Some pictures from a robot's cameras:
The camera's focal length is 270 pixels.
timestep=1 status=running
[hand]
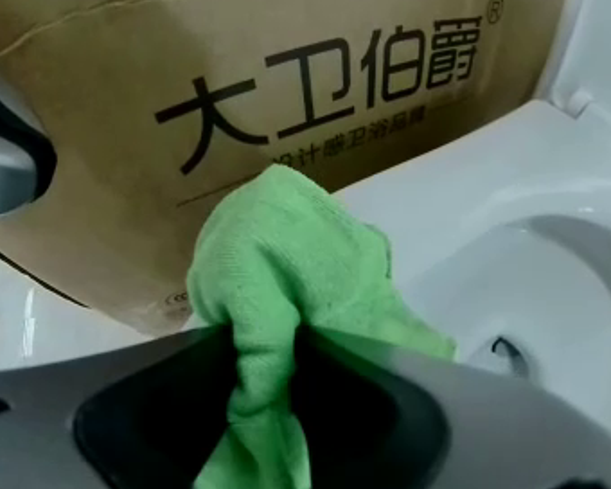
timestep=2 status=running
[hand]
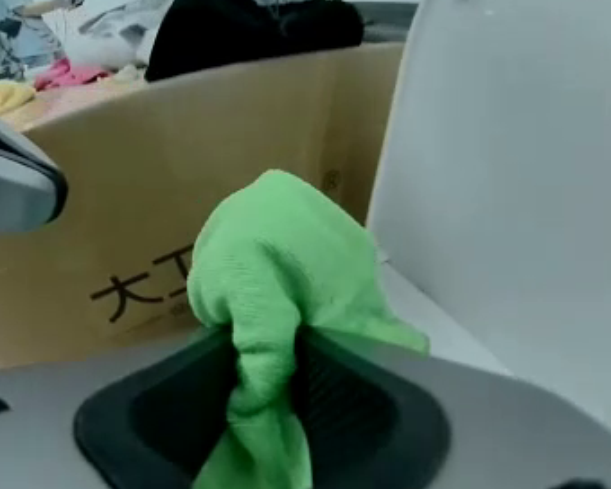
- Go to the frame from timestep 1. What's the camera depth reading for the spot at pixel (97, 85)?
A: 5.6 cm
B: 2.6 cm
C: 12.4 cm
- C
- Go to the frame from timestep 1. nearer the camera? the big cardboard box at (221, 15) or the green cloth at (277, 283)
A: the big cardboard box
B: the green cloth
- B
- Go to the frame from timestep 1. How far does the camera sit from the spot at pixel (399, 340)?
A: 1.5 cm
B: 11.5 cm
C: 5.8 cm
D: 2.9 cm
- B
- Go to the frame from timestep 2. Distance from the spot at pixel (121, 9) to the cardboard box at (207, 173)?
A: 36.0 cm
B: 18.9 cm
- A
